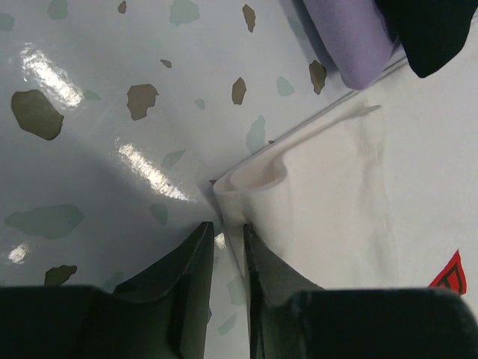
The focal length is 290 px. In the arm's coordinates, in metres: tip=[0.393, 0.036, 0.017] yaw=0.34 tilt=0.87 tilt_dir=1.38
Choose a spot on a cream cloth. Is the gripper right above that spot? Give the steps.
Cream cloth: at (321, 202)
Where the gripper would land: (219, 225)
Error right in the picture ~ 0.073 m
Error up in the picture ~ 0.006 m
Picture right, in the arm's axes = (cos(yaw), sin(yaw)) = (cos(0.34), sin(0.34)) = (0.943, 0.333)
Picture up, in the arm's axes = (-sin(yaw), cos(yaw)) = (-0.333, 0.943)
Move = error right * picture right + error up * picture up = 0.073 * (0.943, 0.333) + 0.006 * (-0.333, 0.943) = (0.067, 0.030) m
New position = tip + move = (0.393, 0.036) + (0.067, 0.030) = (0.460, 0.066) m
Length of the move = sqrt(0.067**2 + 0.030**2) = 0.073 m
Lined up (within 0.02 m)? 0.073 >= 0.02, so no
